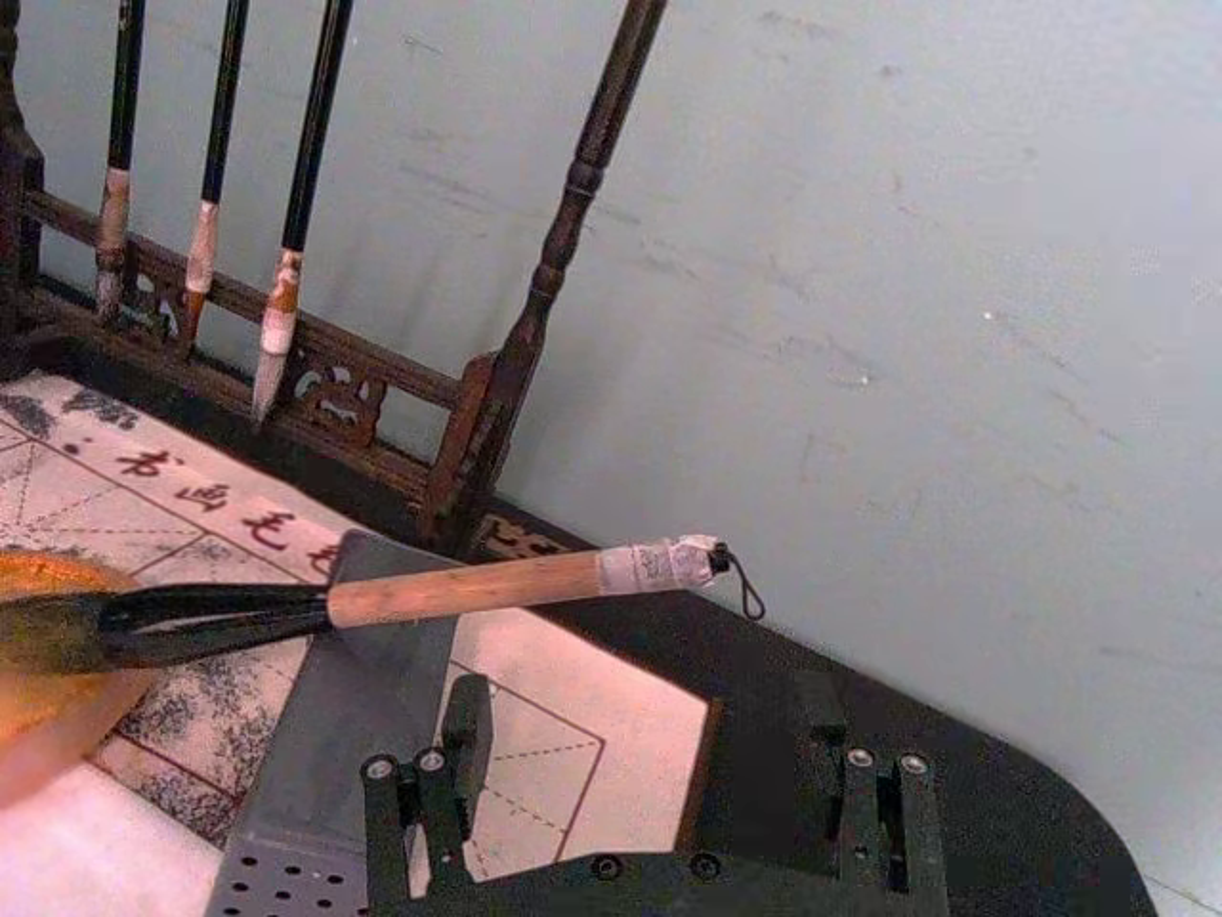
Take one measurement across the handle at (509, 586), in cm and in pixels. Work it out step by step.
Actual size ≈ 11.1 cm
Endpoints: (329, 611), (709, 559)
Size in the image = sqrt((709 - 329)^2 + (611 - 559)^2) = 384 px
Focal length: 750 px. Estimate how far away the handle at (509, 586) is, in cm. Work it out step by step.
Depth = focal length * actual size / size in the image = 750 * 11.1 / 384 = 21.7 cm
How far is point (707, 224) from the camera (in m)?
0.380
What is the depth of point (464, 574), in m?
0.216
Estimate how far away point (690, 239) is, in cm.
38.5
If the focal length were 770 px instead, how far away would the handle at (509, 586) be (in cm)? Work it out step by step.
Depth = focal length * actual size / size in the image = 770 * 11.1 / 384 = 22.3 cm
